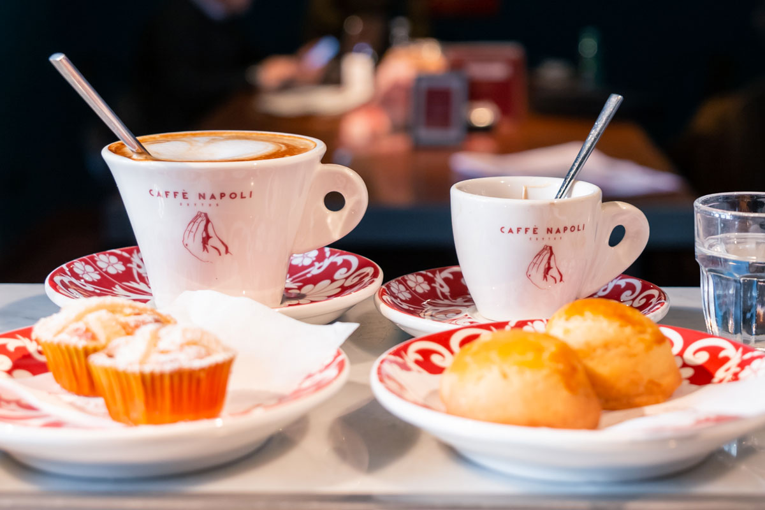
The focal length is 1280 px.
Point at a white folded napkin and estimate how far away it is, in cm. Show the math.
Position in the image: (559, 167)
Opposite edges: (451, 157), (681, 180)
Span in pixels = sqrt((681 - 451)^2 + (180 - 157)^2) = 231 px
Physical span ≈ 21.1 cm
Distance from the camera = focal length * physical span / span in pixels = 1280 * 21.1 / 231 = 116.9 cm
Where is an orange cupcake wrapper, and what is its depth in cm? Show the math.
Position in the image: (162, 393)
Opposite edges: (101, 394), (225, 391)
Span in pixels = sqrt((225 - 101)^2 + (394 - 391)^2) = 124 px
Physical span ≈ 4.3 cm
Distance from the camera = focal length * physical span / span in pixels = 1280 * 4.3 / 124 = 44.4 cm
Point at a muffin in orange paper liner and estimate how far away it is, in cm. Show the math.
Position in the image: (163, 375)
Opposite edges: (94, 379), (229, 370)
Span in pixels = sqrt((229 - 94)^2 + (379 - 370)^2) = 135 px
Physical span ≈ 4.7 cm
Distance from the camera = focal length * physical span / span in pixels = 1280 * 4.7 / 135 = 44.6 cm
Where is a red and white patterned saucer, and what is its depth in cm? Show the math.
Position in the image: (302, 292)
Opposite edges: (45, 278), (380, 283)
Span in pixels = sqrt((380 - 45)^2 + (283 - 278)^2) = 335 px
Physical span ≈ 16.6 cm
Distance from the camera = focal length * physical span / span in pixels = 1280 * 16.6 / 335 = 63.4 cm
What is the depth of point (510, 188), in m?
0.604
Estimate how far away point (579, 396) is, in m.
0.432
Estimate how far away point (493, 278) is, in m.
0.569
